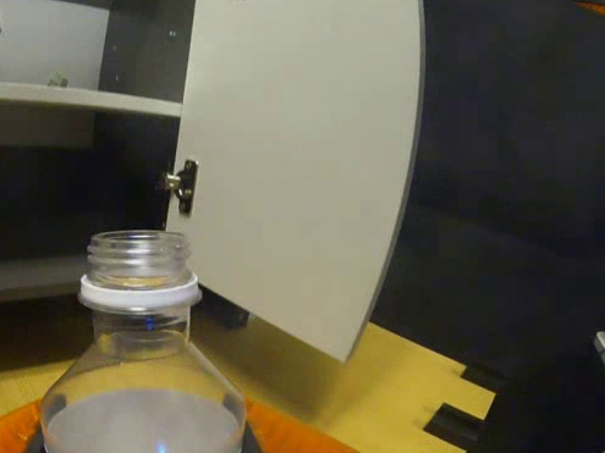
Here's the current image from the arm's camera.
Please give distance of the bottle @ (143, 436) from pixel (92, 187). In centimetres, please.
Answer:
51.2
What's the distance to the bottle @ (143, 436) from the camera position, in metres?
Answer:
0.082
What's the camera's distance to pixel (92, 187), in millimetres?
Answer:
501
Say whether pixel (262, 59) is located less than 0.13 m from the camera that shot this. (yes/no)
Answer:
No.
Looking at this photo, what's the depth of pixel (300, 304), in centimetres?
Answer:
29.5
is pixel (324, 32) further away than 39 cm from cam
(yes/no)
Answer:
No.
